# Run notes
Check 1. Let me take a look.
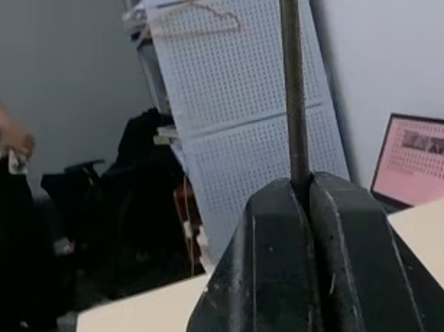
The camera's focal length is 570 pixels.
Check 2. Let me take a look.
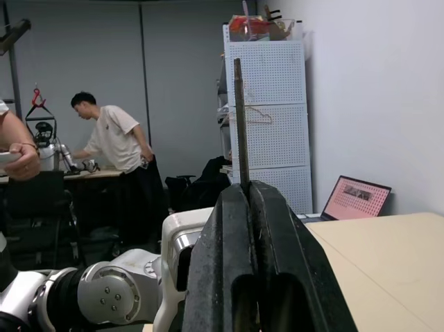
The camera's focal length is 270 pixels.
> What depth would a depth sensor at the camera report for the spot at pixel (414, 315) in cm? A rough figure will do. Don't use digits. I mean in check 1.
six centimetres
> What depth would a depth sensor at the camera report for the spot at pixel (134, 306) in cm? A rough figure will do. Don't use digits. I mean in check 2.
twenty-three centimetres
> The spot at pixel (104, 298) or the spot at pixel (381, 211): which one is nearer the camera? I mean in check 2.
the spot at pixel (104, 298)
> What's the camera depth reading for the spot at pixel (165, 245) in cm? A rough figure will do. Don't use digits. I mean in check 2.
sixteen centimetres
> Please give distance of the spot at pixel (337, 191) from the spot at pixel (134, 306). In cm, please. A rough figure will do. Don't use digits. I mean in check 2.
one hundred twenty-eight centimetres
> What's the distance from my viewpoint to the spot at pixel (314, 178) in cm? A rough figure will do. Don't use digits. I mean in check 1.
nine centimetres
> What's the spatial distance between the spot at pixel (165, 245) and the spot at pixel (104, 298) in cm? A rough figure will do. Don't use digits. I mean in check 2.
twelve centimetres
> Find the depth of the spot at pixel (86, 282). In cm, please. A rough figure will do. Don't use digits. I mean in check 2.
twenty-four centimetres
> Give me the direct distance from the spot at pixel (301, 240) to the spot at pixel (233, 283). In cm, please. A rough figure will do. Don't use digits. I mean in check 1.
one centimetre
